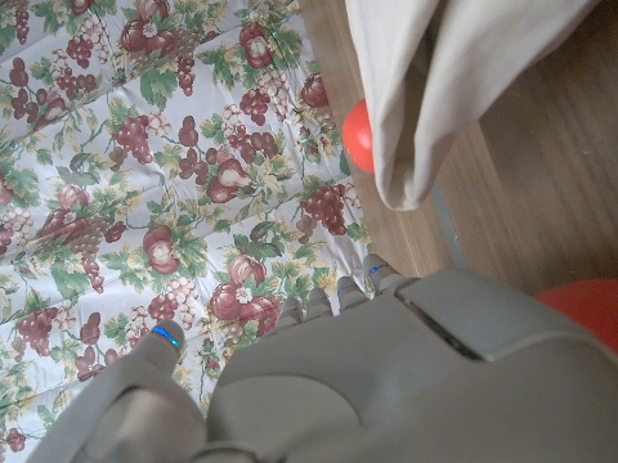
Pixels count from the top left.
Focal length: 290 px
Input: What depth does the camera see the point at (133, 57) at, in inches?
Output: 23.1 in.
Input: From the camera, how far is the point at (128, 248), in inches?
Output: 19.5 in.
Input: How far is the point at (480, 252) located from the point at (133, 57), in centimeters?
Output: 71.8 cm.
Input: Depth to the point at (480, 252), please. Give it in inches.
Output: 8.2 in.
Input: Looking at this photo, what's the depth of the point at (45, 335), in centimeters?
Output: 48.8 cm.
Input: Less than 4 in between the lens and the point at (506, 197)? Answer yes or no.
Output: No.
